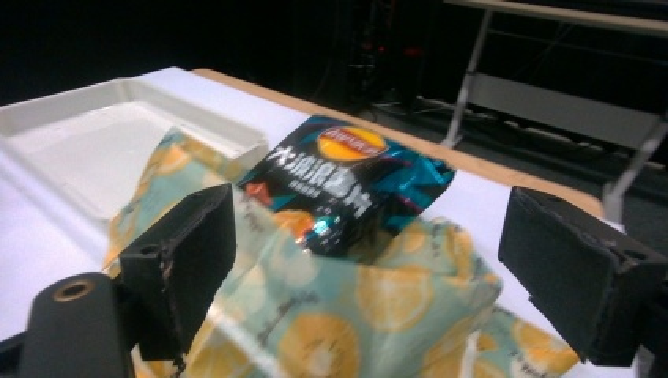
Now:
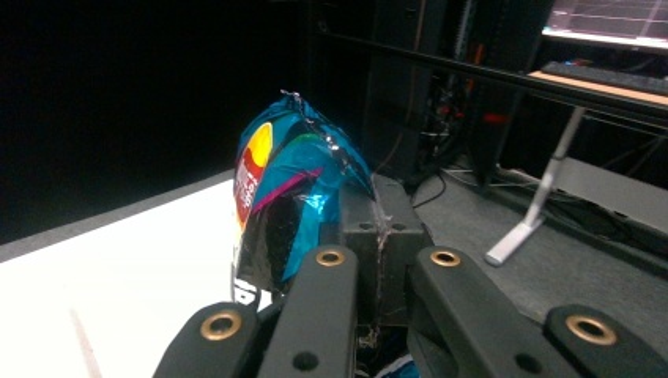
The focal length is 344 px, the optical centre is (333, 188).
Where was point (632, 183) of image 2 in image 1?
[529, 88]
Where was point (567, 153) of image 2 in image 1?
[478, 68]
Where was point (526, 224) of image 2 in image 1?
[450, 138]
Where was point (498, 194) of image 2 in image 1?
[423, 120]
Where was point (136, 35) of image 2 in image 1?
out of view
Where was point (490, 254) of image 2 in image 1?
hidden
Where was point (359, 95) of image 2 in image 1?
[286, 23]
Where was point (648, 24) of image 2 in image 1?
out of view
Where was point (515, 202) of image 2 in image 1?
[438, 125]
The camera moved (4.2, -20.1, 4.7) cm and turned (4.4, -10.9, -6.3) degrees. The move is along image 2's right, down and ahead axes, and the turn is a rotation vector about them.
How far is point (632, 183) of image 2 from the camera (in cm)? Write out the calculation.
Same point in image 1: (529, 88)
Lens distortion: small
With the camera's turn undone = (529, 88) rotated by (-4.4, 10.9, 6.3) degrees = (633, 132)
Parallax in y = 132 - 183 = -51 px
Pixels from centre = 132 - 188 = -56 px
Depth = (focal length × move down - pixels from centre × move ahead) / parallax = (344 × (-20.1) - (-56) × 4.7) / (-51) = (-6914.4 - (-263.2)) / (-51) = -6651.2 / (-51) = 130.4 cm
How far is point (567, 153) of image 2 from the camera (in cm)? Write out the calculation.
Same point in image 1: (478, 68)
Lens distortion: small
With the camera's turn undone = (478, 68) rotated by (-4.4, 10.9, 6.3) degrees = (571, 107)
Parallax in y = 107 - 153 = -46 px
Pixels from centre = 107 - 188 = -81 px
Depth = (focal length × move down - pixels from centre × move ahead) / parallax = (344 × (-20.1) - (-81) × 4.7) / (-46) = (-6914.4 - (-380.7)) / (-46) = -6533.7 / (-46) = 142.0 cm
